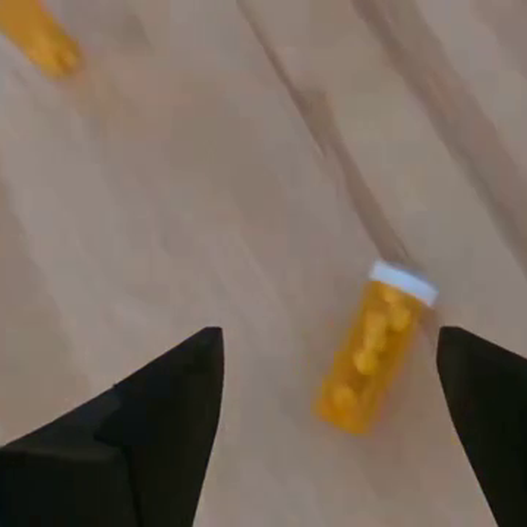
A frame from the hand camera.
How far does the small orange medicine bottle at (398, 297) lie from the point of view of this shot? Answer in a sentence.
The camera sees the small orange medicine bottle at (398, 297) at a depth of 17.7 centimetres.
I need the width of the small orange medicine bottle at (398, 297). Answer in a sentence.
The real width of the small orange medicine bottle at (398, 297) is roughly 2.2 centimetres.
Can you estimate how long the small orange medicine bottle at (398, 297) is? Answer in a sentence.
The longest visible dimension of the small orange medicine bottle at (398, 297) is 6.5 centimetres.
